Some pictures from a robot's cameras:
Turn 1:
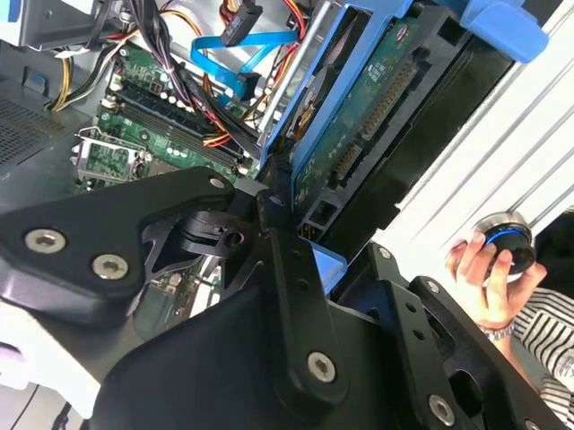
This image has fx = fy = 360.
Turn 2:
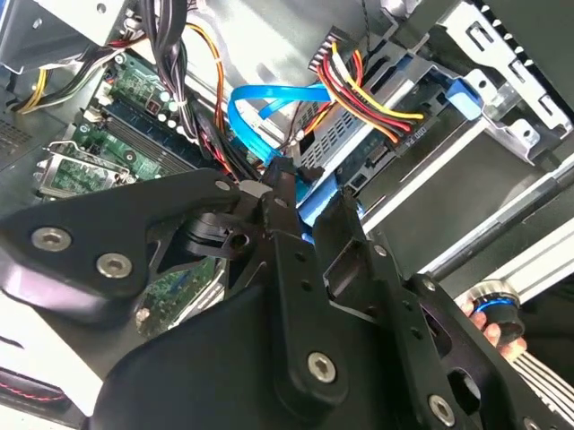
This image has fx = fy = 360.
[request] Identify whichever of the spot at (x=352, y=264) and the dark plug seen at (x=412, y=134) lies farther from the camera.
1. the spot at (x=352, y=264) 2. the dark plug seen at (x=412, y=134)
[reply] 2
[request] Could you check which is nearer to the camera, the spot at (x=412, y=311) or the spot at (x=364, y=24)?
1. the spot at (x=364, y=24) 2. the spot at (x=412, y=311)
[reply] 2
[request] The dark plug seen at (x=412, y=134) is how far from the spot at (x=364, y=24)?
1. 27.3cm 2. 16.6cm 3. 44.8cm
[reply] 2
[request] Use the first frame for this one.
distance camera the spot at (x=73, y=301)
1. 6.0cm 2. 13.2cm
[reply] 1
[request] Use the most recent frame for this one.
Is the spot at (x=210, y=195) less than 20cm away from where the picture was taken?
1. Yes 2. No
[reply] 1
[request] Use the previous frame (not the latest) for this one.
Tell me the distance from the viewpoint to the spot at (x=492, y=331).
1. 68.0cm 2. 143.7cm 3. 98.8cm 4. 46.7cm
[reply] 4
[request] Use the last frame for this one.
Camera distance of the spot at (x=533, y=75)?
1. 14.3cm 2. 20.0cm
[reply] 1
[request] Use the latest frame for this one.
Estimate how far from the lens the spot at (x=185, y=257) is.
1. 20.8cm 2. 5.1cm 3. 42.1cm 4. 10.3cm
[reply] 4
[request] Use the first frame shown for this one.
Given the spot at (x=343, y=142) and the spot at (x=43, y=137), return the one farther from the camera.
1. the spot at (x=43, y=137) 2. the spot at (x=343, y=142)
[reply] 1
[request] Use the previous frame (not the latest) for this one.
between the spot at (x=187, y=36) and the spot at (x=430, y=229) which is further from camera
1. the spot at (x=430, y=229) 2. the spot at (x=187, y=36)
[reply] 1
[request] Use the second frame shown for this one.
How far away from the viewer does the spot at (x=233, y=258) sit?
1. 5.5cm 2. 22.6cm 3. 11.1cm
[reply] 3
